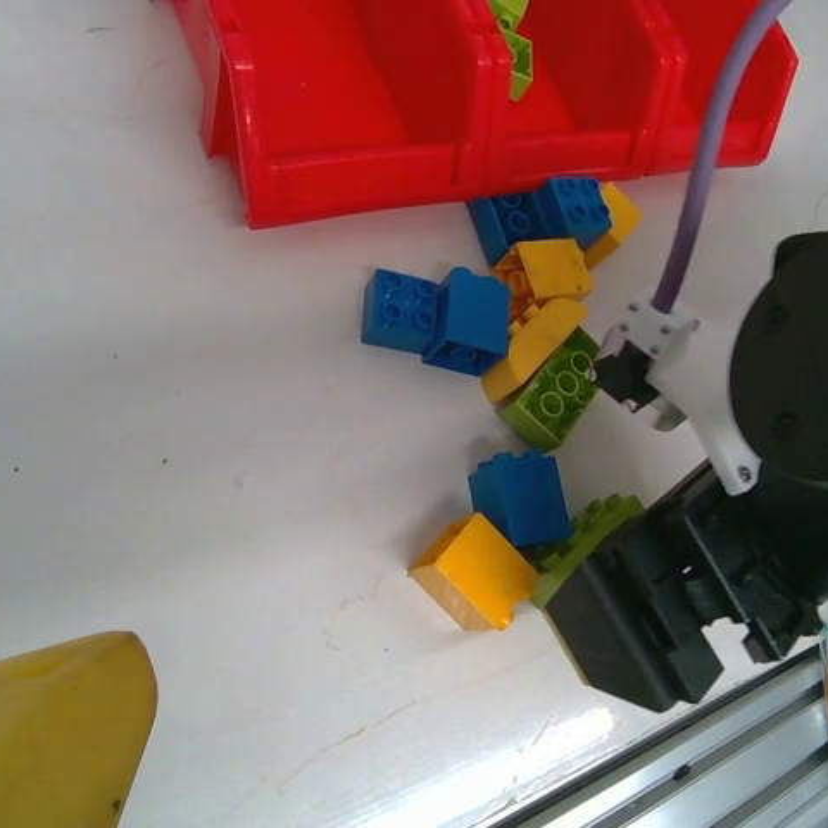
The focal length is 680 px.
To be placed on the blue brick located at column 514, row 490, does the blue lego located at column 399, row 302 have to go down or up in the frame?
=> Down
Horizontal position check: is the yellow brick located at column 625, row 214 right or left of the blue lego located at column 399, row 302 in the image?
=> Right
with the blue brick located at column 514, row 490 as reference, is the yellow brick located at column 625, row 214 up or down in the image
=> Up
Which sideways direction should the gripper take to stay clear of the blue brick located at column 514, row 490?
=> Left
Across the image, toward the yellow brick located at column 625, row 214, which way does the orange-yellow studded plastic brick located at column 471, row 570 need to go? Left or right?
=> Right
If the robot picked up the orange-yellow studded plastic brick located at column 471, row 570 and carried it over to the blue lego located at column 399, row 302, would it move up or down in the image?
=> Up
